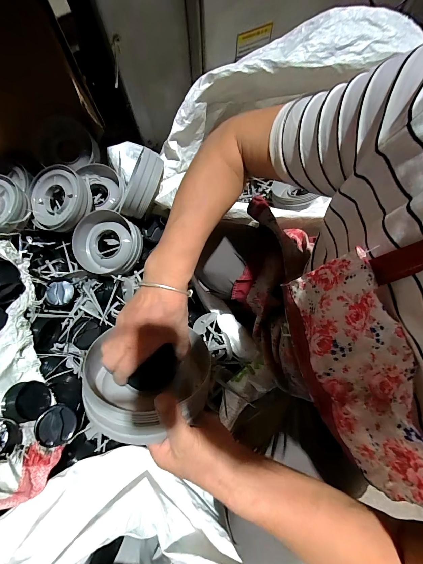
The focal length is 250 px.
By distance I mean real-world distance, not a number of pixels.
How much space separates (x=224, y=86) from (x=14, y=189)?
56.8 cm

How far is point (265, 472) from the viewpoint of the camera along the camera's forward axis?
276mm

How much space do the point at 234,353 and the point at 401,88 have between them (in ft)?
1.705

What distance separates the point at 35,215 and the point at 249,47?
728 millimetres

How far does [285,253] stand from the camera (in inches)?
17.74

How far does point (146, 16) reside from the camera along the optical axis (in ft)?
2.544

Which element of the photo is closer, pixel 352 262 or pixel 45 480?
pixel 352 262

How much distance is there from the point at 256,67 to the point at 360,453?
66.2 centimetres

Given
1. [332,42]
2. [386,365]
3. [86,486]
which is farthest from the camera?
[332,42]

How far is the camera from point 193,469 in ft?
0.835

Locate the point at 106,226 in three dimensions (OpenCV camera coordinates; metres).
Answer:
(-0.269, -0.141, 0.649)

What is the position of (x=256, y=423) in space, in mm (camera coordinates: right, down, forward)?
(94, 296, 532)

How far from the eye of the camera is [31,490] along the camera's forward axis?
1.317 ft

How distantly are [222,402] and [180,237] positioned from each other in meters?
0.389

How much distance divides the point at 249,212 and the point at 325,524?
0.427 meters

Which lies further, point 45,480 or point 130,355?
point 45,480

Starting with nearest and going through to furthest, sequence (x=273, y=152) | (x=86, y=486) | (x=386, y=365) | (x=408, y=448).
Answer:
1. (x=408, y=448)
2. (x=386, y=365)
3. (x=273, y=152)
4. (x=86, y=486)

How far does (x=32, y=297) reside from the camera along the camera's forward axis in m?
0.550

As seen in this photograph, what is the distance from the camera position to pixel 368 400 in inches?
9.74

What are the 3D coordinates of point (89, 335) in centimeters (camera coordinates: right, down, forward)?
(-28.8, 12.6, 60.2)

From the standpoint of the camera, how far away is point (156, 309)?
0.286 m

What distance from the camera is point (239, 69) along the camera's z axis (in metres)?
0.521

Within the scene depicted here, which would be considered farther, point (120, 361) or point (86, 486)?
point (86, 486)
